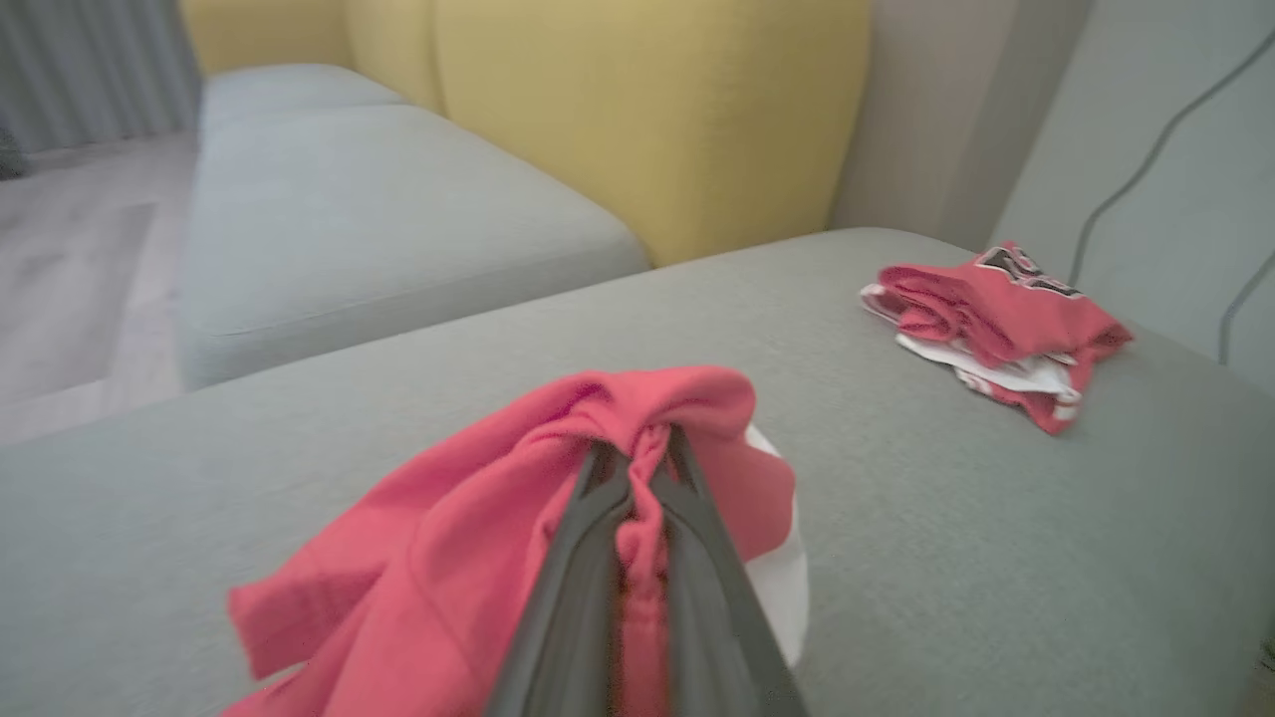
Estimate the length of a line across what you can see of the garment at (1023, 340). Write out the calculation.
True span ≈ 16.0 cm
Edge pixels: (916, 264), (1087, 385)
Span in the image = √((1087 − 916)² + (385 − 264)²) = 209 px
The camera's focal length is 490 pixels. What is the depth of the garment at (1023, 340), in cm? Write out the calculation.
Depth = focal length × true span / span in the image = 490 × 16.0 / 209 = 37.5 cm
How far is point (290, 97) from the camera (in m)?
1.449
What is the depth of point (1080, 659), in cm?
22.0
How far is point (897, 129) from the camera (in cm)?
70.8
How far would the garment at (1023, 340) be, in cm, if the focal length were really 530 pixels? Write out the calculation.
Depth = focal length × true span / span in the image = 530 × 16.0 / 209 = 40.6 cm
